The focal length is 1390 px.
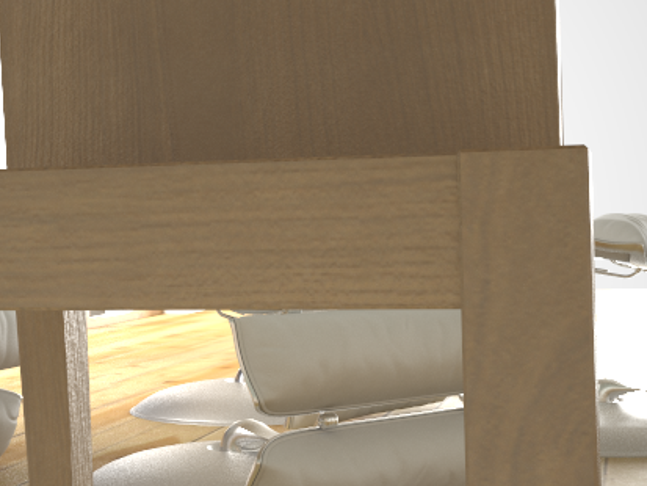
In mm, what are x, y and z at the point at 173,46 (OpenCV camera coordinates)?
(-94, -124, 866)

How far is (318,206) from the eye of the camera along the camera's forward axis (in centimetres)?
46

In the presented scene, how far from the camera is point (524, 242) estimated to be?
1.45 ft

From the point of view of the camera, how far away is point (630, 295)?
7701 mm

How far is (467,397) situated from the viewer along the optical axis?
1.46 feet

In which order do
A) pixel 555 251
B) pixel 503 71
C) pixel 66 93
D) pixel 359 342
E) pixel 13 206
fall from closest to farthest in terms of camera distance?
pixel 555 251
pixel 13 206
pixel 503 71
pixel 66 93
pixel 359 342

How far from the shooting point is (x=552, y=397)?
1.44 feet

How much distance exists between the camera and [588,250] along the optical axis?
0.44 meters

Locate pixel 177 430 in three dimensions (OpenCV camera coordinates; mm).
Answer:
(-300, 385, 2857)

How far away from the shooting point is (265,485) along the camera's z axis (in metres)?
1.75

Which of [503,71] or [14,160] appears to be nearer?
[503,71]

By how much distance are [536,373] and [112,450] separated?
224 cm

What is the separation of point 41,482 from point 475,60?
1.30 ft

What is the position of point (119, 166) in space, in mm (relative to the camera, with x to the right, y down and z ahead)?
(-70, -26, 470)

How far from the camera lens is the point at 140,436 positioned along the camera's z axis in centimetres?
278

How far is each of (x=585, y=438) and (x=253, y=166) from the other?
13cm

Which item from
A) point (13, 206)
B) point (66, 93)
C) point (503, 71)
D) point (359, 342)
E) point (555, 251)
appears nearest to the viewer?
point (555, 251)

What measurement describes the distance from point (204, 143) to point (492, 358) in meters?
0.46

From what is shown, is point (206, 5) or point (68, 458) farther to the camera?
point (68, 458)

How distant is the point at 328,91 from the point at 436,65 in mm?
67

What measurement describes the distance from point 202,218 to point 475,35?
40 centimetres

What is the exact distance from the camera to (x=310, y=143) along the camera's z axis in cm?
86

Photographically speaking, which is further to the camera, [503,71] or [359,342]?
[359,342]
